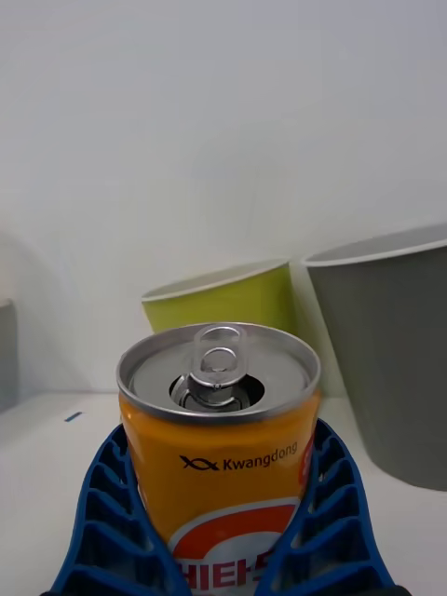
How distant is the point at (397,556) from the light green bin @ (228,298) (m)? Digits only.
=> 0.259
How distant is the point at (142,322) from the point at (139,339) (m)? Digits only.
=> 0.039
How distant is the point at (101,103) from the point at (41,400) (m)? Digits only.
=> 0.680
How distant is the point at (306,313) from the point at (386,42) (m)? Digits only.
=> 0.334
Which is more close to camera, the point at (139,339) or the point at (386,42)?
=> point at (386,42)
